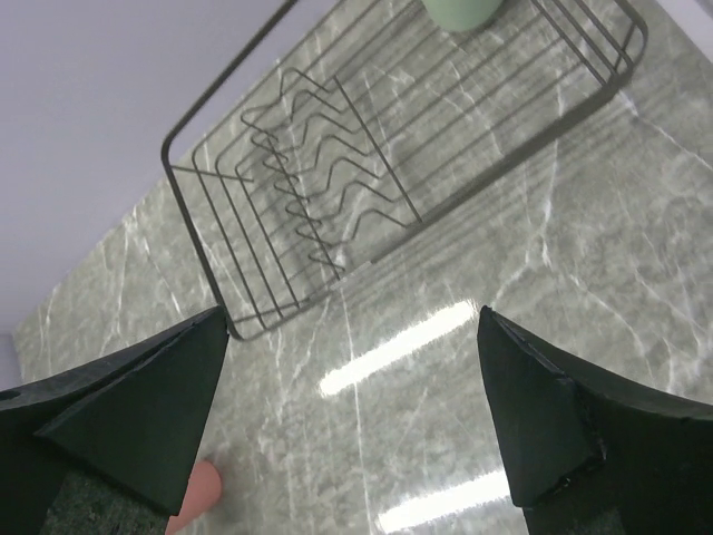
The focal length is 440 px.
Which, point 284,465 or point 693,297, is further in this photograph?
point 284,465

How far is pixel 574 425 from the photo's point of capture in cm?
7.9

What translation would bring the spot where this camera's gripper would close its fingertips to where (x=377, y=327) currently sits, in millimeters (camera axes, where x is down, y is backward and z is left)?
(48, -321, -18)

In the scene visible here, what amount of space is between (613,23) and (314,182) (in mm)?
329

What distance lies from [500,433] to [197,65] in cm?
53.8

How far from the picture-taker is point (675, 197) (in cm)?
34.7

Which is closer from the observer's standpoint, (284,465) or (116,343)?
(284,465)

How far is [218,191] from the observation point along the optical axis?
59.5 cm

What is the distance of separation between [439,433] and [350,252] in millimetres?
210

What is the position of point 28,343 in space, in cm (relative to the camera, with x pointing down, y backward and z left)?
(15.0, -82.7, 64.4)

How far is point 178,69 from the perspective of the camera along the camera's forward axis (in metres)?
0.509

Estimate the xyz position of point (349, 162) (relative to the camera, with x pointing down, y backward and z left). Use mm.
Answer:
(-117, -495, 18)

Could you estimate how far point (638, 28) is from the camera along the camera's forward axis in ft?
1.196

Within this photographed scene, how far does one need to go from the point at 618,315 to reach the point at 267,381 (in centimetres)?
39.0

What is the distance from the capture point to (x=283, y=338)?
1.742 ft

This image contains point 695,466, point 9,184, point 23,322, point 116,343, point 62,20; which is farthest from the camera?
point 23,322

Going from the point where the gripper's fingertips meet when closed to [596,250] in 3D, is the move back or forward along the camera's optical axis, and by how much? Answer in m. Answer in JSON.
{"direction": "forward", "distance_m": 0.224}

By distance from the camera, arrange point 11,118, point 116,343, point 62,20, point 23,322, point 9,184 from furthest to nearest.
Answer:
point 23,322, point 116,343, point 9,184, point 11,118, point 62,20

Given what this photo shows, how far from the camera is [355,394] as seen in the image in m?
0.480

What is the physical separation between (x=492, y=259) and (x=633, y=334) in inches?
5.18

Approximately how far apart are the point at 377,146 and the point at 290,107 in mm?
141

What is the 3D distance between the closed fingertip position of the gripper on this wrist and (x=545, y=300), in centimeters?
29.4

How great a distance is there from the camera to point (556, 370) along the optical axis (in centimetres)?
9.2

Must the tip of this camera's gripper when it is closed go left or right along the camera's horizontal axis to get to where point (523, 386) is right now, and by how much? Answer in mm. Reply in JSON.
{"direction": "right", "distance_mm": 44}

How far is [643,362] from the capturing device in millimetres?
353

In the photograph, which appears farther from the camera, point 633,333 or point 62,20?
point 62,20

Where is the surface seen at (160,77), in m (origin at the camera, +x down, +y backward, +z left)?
(-0.220, -0.508, 0.239)
